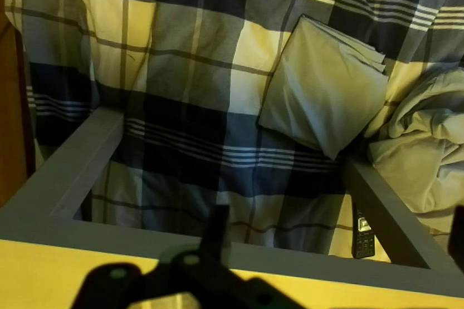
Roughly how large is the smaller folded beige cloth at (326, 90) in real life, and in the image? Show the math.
True span ≈ 20.1 cm
Endpoints: (301, 143), (352, 38)
Apparent span = sqrt((352 - 301)^2 + (143 - 38)^2) = 117 px
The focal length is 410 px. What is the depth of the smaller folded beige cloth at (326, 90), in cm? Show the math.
Depth = focal length * true span / apparent span = 410 * 20.1 / 117 = 70.4 cm
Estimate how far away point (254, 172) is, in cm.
76.2
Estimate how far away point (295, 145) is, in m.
0.774
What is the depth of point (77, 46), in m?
0.683
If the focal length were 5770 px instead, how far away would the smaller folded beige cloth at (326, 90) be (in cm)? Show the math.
Depth = focal length * true span / apparent span = 5770 * 20.1 / 117 = 991.3 cm
